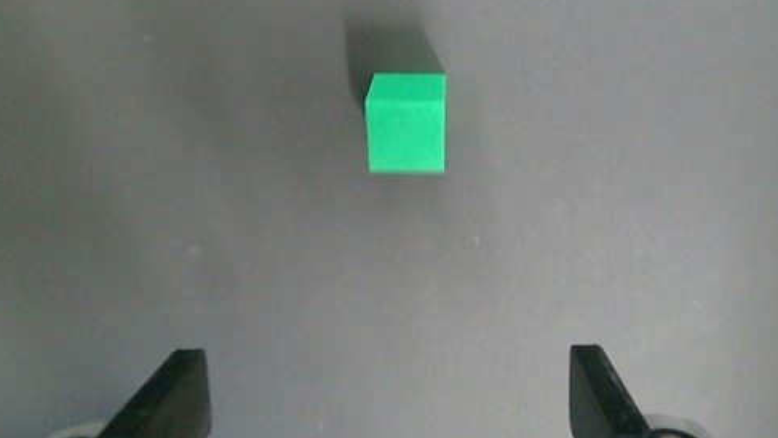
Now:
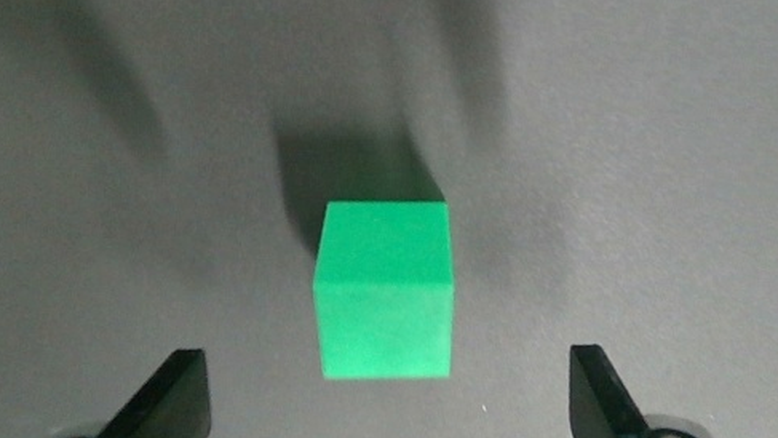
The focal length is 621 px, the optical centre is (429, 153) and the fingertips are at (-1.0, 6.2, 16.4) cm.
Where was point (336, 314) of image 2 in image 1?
[378, 124]
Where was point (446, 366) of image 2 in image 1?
[442, 163]
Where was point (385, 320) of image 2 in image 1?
[407, 128]
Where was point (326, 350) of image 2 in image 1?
[371, 150]
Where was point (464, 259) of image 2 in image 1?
[458, 115]
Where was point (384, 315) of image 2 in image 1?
[405, 124]
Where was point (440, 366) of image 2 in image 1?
[438, 161]
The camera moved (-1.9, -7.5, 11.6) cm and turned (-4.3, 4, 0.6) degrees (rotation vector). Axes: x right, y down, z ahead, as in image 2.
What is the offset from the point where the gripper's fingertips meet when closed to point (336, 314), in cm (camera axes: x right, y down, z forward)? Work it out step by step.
Match in image 1: (378, 124)
Lens distortion: small
Without the rotation = (378, 124) rotated by (4.3, -4, -0.6) degrees = (333, 77)
Disparity in y = 77 - 314 = -237 px
Pixels from centre = 77 - 153 = -76 px
Depth = (focal length × move down - pixels from centre × move ahead) / disparity = (621 × (-7.5) - (-76) × 11.6) / (-237) = (-4657.5 - (-881.6)) / (-237) = -3775.9 / (-237) = 15.9 cm
Right of the camera = (x - centre x) × depth / focal length = (336 - 429) × 15.9 / 621 = -2.4 cm
Down from the camera = (y - centre y) × depth / focal length = (314 - 153) × 15.9 / 621 = 4.1 cm
From the fingertips = (right, down, depth) - fingertips = (-2.4, 4.1, 15.9) - (-1.0, 6.2, 16.4) = (-1.4, -2.1, -0.5) cm
Is that point where the fingertips would close? no
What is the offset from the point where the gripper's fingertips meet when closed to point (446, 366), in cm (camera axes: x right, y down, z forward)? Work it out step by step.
Match in image 1: (442, 163)
Lens distortion: small
Without the rotation = (442, 163) rotated by (4.3, -4, -0.6) degrees = (398, 116)
Disparity in y = 116 - 366 = -250 px
Pixels from centre = 116 - 153 = -37 px
Depth = (focal length × move down - pixels from centre × move ahead) / disparity = (621 × (-7.5) - (-37) × 11.6) / (-250) = (-4657.5 - (-429.2)) / (-250) = -4228.3 / (-250) = 16.9 cm
Right of the camera = (x - centre x) × depth / focal length = (446 - 429) × 16.9 / 621 = 0.5 cm
Down from the camera = (y - centre y) × depth / focal length = (366 - 153) × 16.9 / 621 = 5.8 cm
From the fingertips = (right, down, depth) - fingertips = (0.5, 5.8, 16.9) - (-1.0, 6.2, 16.4) = (1.5, -0.4, 0.5) cm
Is that point where the fingertips would close? maybe
